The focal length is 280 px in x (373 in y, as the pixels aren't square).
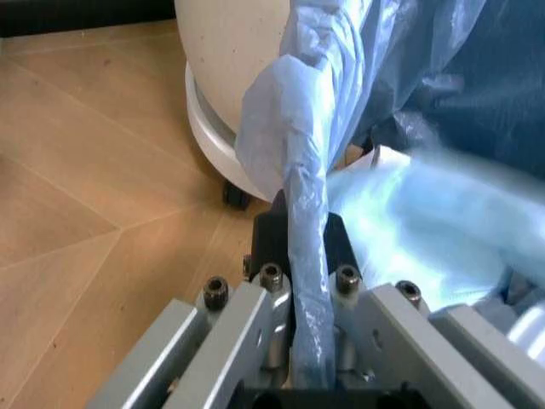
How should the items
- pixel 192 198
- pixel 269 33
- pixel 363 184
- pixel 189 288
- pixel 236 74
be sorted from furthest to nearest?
1. pixel 192 198
2. pixel 189 288
3. pixel 236 74
4. pixel 269 33
5. pixel 363 184

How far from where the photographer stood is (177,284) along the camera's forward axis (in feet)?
1.466

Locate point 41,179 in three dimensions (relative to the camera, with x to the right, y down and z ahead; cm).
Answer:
(-40.7, -3.4, 48.3)

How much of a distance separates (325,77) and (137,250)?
0.433 meters

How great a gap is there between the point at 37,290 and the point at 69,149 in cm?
20.7

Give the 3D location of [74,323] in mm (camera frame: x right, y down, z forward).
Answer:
(-288, 130, 400)

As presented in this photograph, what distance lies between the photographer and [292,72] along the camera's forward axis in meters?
0.116

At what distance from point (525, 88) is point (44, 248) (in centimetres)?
59.1

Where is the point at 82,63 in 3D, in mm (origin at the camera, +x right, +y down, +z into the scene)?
(-420, -237, 608)

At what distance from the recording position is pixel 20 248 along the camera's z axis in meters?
0.431

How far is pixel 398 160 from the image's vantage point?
178 millimetres

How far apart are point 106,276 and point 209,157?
219mm

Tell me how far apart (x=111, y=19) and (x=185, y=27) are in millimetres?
436

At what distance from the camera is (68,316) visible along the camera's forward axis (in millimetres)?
402

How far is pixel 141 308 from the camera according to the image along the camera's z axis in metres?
0.423

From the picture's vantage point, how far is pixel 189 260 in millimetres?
467

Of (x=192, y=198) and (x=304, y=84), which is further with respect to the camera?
(x=192, y=198)

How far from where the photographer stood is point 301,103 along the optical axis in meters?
0.112

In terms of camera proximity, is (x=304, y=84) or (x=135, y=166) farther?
(x=135, y=166)

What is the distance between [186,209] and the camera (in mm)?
505

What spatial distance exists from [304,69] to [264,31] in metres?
0.197

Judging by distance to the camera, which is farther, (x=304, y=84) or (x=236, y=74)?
(x=236, y=74)

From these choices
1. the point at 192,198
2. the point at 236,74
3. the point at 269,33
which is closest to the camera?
the point at 269,33
